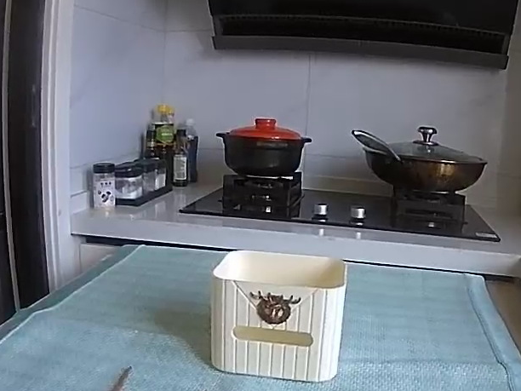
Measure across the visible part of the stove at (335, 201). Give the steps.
Actual size: about 71.4 cm
Opposite edges: (217, 191), (480, 215)
Size in the image = sqrt((480 - 217)^2 + (215 - 191)^2) = 264 px
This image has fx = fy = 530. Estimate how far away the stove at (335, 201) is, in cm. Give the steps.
Depth = focal length * actual size / size in the image = 530 * 71.4 / 264 = 143.3 cm
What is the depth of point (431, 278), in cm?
102.0
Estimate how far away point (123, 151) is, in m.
1.440
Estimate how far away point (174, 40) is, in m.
1.603
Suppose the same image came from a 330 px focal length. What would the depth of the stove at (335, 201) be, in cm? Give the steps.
Depth = focal length * actual size / size in the image = 330 * 71.4 / 264 = 89.3 cm
